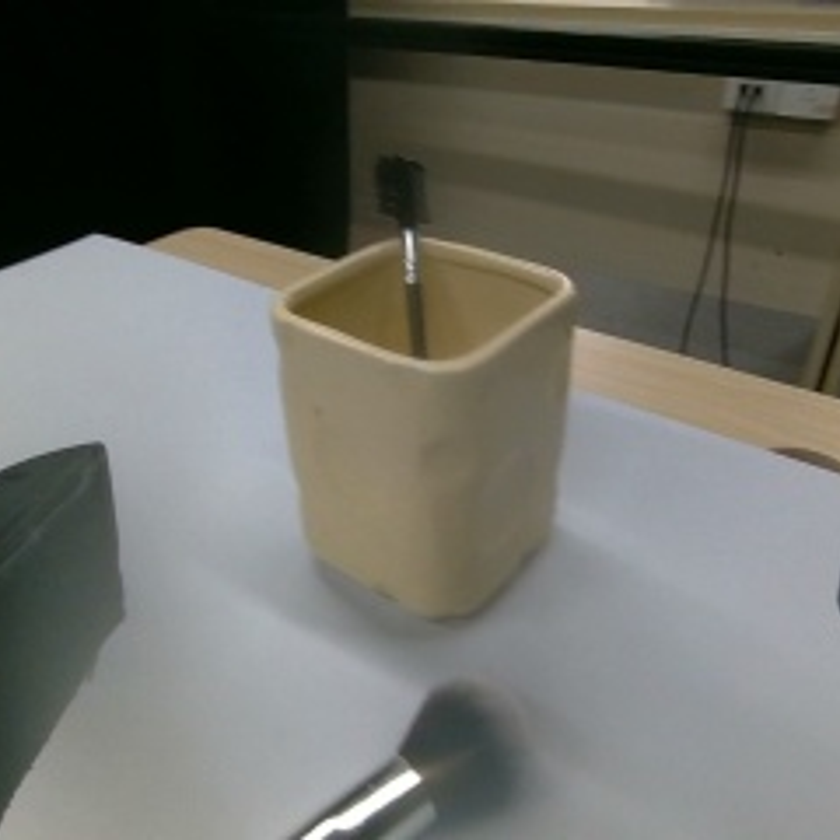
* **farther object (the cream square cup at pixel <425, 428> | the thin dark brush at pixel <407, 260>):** The thin dark brush.
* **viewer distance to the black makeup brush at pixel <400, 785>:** 20.2 cm.
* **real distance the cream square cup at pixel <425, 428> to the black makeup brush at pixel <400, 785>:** 9.7 cm.
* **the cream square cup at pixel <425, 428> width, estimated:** 9.8 cm.
